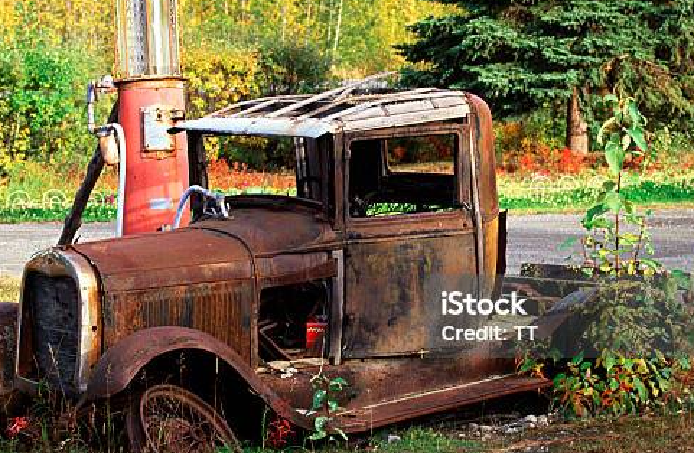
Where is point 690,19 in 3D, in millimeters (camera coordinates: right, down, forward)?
(6801, -4101, 24069)

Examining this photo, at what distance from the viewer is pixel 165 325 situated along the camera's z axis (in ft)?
20.5

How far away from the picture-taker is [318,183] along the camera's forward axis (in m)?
7.36

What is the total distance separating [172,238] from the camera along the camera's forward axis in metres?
6.58

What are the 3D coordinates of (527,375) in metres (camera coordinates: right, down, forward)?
(1.09, 0.90, 7.35)

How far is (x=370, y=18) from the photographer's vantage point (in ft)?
134

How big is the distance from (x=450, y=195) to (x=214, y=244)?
1.89m

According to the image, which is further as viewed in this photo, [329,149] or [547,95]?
[547,95]

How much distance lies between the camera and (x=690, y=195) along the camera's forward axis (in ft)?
65.0

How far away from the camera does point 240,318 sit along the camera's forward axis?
6.48 meters

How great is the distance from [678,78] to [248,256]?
2028cm

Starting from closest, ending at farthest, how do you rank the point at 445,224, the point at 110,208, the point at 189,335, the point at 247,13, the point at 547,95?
1. the point at 189,335
2. the point at 445,224
3. the point at 110,208
4. the point at 547,95
5. the point at 247,13

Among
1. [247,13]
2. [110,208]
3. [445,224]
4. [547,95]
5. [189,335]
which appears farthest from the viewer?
[247,13]

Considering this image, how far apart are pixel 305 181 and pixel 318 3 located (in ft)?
113

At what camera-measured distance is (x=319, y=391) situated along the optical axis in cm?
666

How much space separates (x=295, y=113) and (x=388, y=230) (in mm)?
895

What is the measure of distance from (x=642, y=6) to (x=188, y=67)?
909cm

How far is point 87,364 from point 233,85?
17.5 metres

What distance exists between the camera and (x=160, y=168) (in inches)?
346

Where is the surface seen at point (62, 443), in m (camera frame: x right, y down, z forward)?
(-1.49, 1.14, 6.36)

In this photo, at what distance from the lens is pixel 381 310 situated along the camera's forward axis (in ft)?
23.0

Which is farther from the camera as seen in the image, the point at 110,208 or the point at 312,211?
the point at 110,208

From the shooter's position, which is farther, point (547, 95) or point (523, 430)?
point (547, 95)
